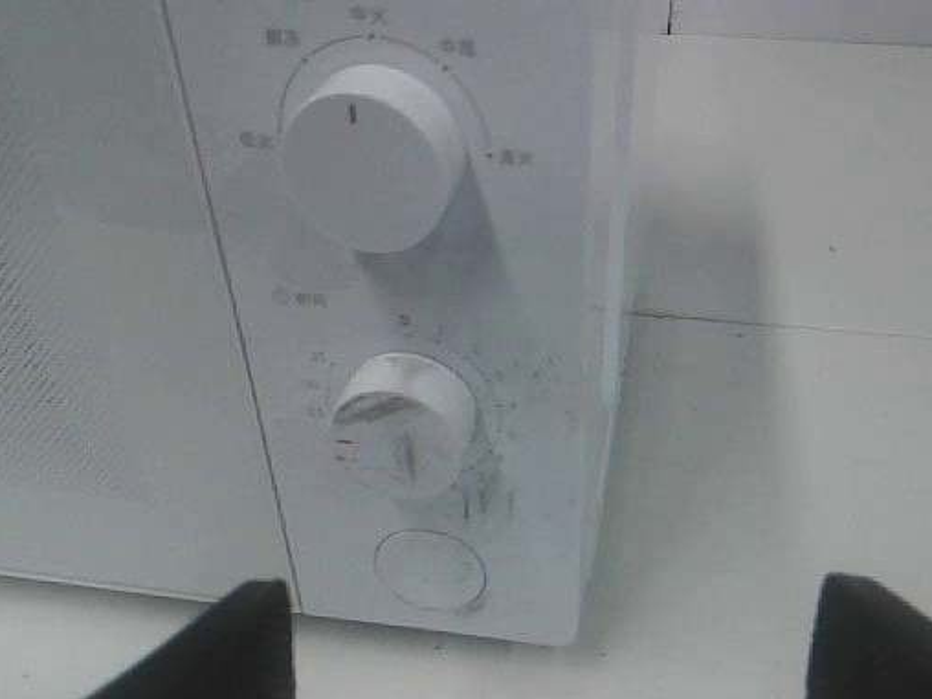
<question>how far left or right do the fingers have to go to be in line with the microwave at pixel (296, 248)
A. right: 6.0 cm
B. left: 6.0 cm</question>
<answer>B</answer>
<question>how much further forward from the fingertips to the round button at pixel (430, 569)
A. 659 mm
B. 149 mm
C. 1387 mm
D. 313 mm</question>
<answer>B</answer>
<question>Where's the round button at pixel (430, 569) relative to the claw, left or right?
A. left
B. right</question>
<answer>A</answer>
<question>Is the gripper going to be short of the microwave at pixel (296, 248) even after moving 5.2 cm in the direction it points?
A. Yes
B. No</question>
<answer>A</answer>
